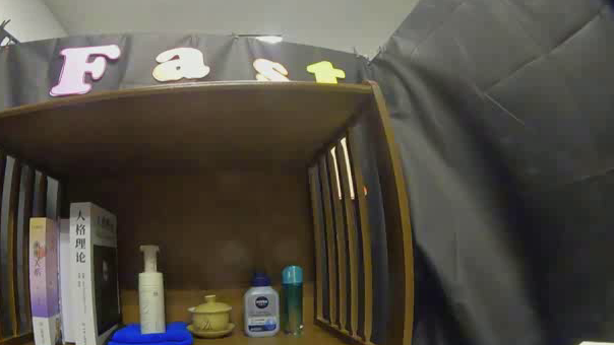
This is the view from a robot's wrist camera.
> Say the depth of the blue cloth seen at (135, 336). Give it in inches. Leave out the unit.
15.7
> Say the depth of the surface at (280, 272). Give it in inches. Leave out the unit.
25.6
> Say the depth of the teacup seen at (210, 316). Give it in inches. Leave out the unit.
19.6
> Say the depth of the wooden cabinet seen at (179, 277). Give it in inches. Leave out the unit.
23.1
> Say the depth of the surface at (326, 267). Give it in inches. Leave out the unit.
23.2
